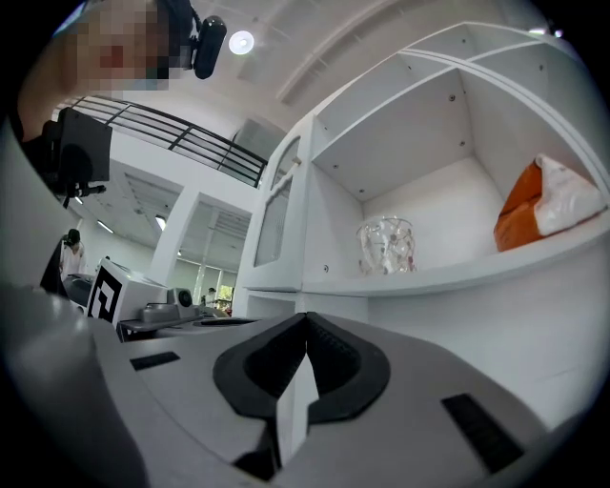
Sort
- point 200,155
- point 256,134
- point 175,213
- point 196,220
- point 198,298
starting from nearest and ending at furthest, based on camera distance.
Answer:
point 175,213 < point 200,155 < point 196,220 < point 256,134 < point 198,298

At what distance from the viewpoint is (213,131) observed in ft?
6.652

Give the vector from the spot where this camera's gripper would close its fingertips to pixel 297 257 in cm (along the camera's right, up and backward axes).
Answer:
(-0.9, 2.7, -13.7)

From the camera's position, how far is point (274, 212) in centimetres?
42.8

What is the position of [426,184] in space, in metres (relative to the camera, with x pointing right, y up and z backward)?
(0.331, 0.161, -0.317)

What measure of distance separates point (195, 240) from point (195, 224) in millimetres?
1081

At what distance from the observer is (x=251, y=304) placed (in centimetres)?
41.3

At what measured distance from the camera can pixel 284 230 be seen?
0.306m

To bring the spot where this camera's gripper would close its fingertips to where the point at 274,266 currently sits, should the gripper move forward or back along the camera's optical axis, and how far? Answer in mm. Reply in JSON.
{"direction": "forward", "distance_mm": 188}

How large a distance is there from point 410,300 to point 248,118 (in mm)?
4250

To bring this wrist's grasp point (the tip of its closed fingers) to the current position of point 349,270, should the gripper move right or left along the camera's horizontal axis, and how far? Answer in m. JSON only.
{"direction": "right", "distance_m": 0.106}

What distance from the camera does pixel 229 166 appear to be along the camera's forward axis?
2113 millimetres

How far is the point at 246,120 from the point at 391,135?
12.982ft

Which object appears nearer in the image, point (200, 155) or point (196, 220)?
point (200, 155)

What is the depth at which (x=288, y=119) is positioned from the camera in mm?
3063

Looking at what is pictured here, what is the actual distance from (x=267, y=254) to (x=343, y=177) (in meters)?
0.304

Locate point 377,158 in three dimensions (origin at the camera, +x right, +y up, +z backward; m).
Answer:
(0.178, 0.211, -0.312)

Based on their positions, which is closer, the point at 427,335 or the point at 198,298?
the point at 427,335

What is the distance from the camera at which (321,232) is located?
11.76 inches

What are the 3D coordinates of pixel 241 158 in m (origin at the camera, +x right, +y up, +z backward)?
(-1.198, 1.524, -2.270)

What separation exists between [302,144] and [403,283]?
0.468 m

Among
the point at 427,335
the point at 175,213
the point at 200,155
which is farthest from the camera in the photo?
the point at 200,155

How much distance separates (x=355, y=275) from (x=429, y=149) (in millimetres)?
370

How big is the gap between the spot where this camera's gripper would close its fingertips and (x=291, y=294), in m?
0.153

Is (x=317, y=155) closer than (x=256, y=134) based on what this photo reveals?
Yes

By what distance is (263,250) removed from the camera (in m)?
0.401

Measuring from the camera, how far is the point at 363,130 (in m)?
0.253
